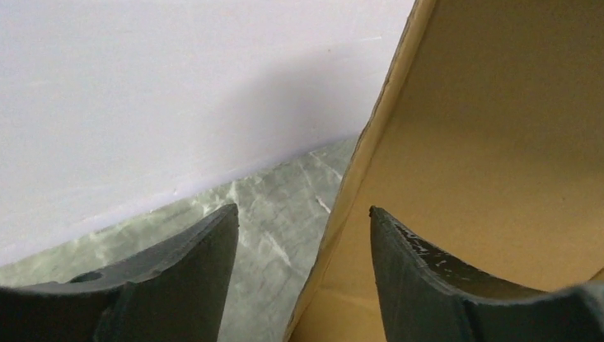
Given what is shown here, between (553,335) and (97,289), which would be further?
(97,289)

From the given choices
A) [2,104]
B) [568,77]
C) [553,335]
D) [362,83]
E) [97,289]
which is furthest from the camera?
[362,83]

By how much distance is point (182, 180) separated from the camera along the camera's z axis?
27.5 cm

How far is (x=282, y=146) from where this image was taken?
0.327 metres

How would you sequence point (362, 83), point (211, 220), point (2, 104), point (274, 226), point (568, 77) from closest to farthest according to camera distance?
point (211, 220), point (568, 77), point (2, 104), point (274, 226), point (362, 83)

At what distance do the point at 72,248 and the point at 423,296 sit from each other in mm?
238

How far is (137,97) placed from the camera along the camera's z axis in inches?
8.39

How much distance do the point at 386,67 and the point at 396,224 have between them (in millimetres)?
269

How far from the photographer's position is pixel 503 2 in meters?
0.132

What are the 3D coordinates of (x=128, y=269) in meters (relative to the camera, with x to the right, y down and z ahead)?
(-0.039, 0.022, 0.082)

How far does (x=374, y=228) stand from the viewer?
13.1 centimetres

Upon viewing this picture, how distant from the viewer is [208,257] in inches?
4.17

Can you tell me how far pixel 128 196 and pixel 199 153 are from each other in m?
0.057

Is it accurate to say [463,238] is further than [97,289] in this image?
Yes

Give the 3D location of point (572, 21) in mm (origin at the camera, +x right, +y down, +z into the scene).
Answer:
(106, -58, 133)

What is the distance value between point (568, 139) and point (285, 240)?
0.189 m

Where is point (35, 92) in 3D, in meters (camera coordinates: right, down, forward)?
(-0.131, -0.039, 0.179)

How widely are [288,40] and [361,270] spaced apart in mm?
167

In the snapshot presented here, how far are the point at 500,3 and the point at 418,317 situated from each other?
12.3 cm

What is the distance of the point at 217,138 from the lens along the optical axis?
0.895ft

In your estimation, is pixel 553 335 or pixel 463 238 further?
pixel 463 238

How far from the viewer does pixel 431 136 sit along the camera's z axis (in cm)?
16.8

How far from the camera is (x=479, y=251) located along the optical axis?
0.667ft
